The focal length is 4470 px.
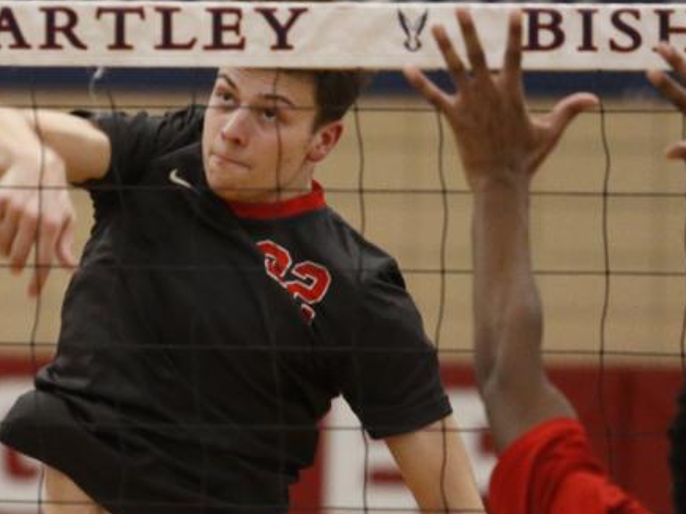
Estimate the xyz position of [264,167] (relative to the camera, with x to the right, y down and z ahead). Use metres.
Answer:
(-0.15, -0.17, 8.50)

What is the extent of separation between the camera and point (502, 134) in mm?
6296

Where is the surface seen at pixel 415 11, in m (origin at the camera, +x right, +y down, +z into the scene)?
(0.13, -0.44, 7.97)

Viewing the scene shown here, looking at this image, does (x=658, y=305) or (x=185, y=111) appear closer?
(x=185, y=111)

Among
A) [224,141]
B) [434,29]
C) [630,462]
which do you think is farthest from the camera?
[630,462]

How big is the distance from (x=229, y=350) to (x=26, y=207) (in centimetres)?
163

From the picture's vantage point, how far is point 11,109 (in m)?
8.26

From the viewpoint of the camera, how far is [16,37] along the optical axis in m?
8.14

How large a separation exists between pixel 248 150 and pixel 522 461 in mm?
2466

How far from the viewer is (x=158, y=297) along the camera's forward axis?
8.68m

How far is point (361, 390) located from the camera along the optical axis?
8661 mm

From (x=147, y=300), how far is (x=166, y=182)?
26 cm

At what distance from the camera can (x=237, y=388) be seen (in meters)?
8.63

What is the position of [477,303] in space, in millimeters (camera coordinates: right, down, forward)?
(190, 66, 6339)

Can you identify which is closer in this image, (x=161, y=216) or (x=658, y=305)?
(x=161, y=216)

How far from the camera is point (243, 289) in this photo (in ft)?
28.5

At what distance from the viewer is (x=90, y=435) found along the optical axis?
335 inches

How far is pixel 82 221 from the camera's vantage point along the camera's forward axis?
15978mm

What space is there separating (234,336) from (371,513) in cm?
762

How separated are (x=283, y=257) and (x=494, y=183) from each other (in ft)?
7.84

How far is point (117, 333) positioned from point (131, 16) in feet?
2.75

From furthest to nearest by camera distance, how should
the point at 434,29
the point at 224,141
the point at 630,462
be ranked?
the point at 630,462 → the point at 224,141 → the point at 434,29

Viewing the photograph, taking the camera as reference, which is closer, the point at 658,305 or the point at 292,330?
the point at 292,330
